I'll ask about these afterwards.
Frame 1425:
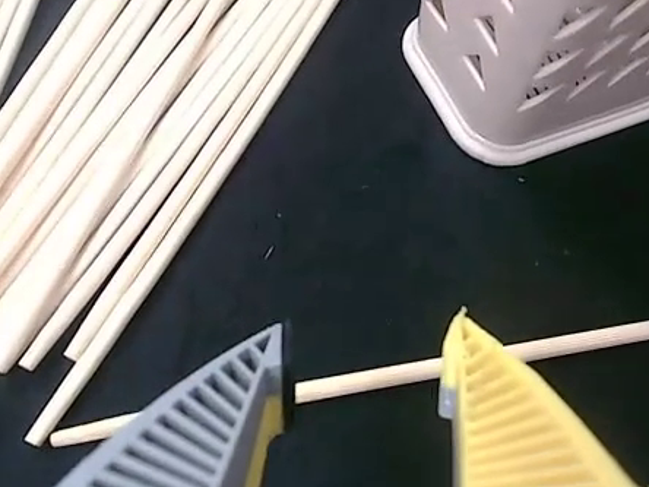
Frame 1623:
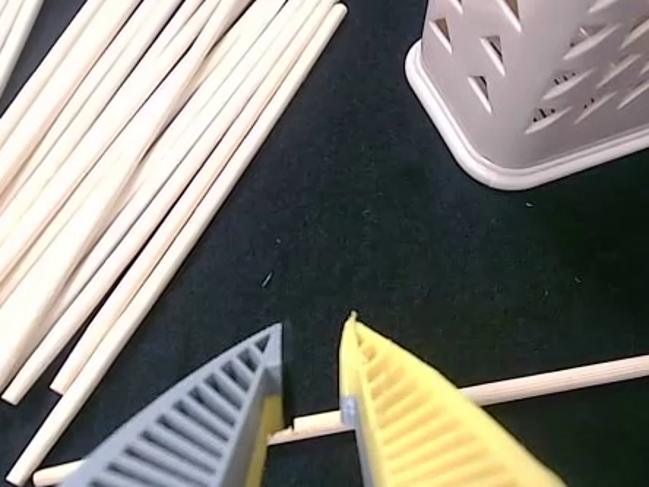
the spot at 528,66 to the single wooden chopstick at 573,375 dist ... 9 centimeters
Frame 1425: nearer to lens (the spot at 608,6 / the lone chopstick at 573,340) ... The spot at 608,6
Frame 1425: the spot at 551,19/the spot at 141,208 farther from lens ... The spot at 141,208
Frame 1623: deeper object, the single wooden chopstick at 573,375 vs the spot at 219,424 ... The single wooden chopstick at 573,375
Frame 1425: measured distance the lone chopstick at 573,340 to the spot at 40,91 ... 19 centimeters
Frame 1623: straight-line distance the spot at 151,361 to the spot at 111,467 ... 10 centimeters
